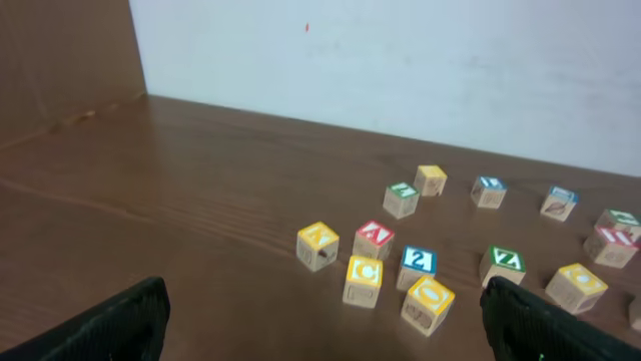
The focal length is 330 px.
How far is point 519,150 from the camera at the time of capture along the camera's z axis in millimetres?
571

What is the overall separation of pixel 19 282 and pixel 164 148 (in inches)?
10.17

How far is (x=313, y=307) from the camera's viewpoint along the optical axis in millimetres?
281

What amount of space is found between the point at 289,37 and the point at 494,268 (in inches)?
18.92

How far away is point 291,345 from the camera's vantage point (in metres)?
0.250

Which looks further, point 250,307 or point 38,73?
point 38,73

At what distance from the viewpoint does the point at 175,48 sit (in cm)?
63.2

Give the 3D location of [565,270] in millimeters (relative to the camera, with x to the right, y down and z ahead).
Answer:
(226, 83, 300)

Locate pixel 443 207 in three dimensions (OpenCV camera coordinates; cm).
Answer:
(15.7, 3.4, 42.4)

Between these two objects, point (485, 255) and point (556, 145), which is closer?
point (485, 255)

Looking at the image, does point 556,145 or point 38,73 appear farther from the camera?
point 556,145

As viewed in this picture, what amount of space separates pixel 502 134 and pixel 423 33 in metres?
0.222

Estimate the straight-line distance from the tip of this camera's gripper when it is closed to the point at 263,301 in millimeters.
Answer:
206

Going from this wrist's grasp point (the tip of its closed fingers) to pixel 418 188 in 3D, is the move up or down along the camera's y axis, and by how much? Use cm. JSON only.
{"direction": "up", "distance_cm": 2.4}

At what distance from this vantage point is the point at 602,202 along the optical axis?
46.6 centimetres

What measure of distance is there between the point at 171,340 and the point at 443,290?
8.61 inches

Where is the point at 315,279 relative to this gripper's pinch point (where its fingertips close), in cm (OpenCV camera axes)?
(-0.6, 5.9, 21.2)

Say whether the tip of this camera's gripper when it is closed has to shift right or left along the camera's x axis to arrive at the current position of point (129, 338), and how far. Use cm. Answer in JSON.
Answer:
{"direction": "left", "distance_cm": 4.8}

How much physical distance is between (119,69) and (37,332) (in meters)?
0.529

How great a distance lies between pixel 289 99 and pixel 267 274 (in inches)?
15.89

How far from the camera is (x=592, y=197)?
477 mm

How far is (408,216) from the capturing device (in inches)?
15.81

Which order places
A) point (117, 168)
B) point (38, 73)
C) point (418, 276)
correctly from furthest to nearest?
point (38, 73), point (117, 168), point (418, 276)

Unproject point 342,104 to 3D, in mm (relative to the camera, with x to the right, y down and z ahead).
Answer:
(36, -142, 608)

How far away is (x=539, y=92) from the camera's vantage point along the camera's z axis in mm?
518

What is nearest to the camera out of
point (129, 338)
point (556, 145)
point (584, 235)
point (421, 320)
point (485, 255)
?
point (129, 338)

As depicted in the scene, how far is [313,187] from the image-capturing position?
44.0 cm
